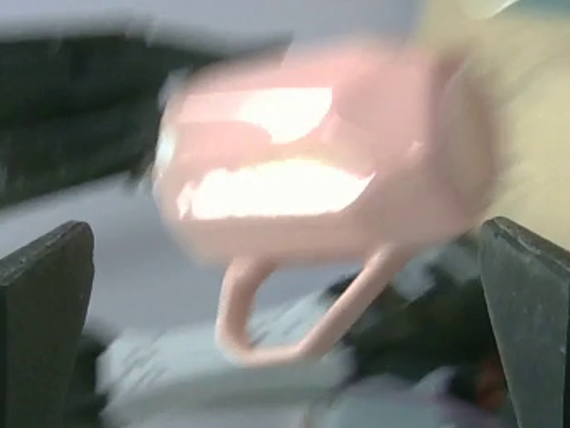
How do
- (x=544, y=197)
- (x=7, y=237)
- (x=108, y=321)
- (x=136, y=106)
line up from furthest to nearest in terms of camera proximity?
(x=108, y=321)
(x=7, y=237)
(x=544, y=197)
(x=136, y=106)

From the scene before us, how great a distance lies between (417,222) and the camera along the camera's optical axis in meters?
0.209

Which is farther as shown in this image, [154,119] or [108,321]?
[108,321]

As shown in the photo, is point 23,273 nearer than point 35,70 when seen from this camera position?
Yes

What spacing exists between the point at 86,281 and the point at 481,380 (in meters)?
0.509

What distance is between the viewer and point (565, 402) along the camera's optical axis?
10.5 centimetres

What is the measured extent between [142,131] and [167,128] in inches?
0.93

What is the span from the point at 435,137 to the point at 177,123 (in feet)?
0.339

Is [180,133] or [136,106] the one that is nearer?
[180,133]

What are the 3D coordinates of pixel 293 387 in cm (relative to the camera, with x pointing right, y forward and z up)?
(0.7, 55.0, -14.3)

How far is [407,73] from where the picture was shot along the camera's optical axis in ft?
0.659

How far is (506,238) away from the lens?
0.131 m

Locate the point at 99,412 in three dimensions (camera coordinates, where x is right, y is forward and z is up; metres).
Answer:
(-0.144, 0.515, -0.153)

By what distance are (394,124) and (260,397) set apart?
396 millimetres

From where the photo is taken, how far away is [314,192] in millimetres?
217

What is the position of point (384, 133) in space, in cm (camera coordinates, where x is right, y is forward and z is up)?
(3.1, 20.2, 2.5)

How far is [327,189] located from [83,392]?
0.377 metres

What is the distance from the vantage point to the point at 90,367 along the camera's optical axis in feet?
1.745

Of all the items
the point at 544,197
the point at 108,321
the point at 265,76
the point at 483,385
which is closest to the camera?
the point at 265,76

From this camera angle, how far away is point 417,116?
0.197 m

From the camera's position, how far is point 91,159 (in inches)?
10.52

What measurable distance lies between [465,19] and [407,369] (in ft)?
1.083

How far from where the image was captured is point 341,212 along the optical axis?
213mm
